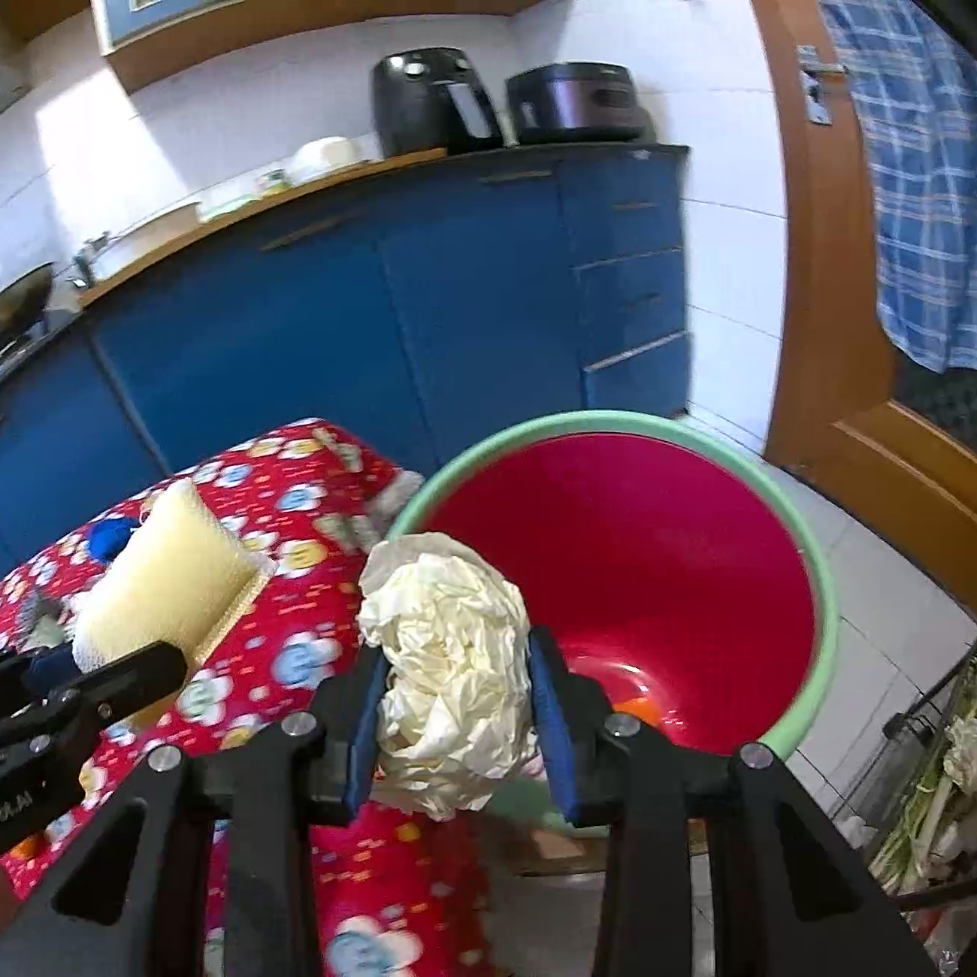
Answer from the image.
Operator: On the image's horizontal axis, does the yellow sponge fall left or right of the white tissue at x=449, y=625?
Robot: left
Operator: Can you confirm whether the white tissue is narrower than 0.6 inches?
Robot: no
